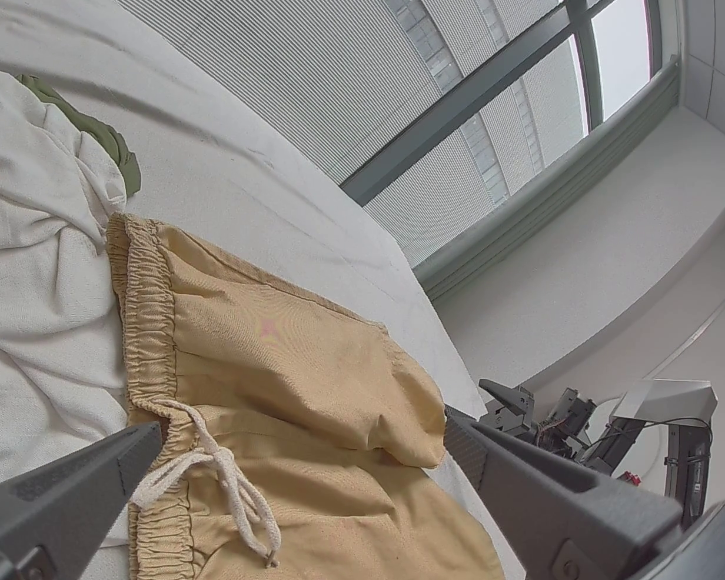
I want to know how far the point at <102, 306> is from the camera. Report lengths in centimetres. I'd estimate 13.2 cm.
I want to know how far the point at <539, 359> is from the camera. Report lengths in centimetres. I'd estimate 171.9 cm.
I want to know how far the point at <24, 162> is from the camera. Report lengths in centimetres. I'd estimate 9.3 cm.
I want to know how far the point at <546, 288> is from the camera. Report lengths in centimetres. I'd estimate 178.6 cm.
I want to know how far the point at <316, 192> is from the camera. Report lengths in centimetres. I'd estimate 82.9 cm.
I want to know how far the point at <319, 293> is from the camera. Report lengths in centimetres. I'd estimate 45.2 cm.
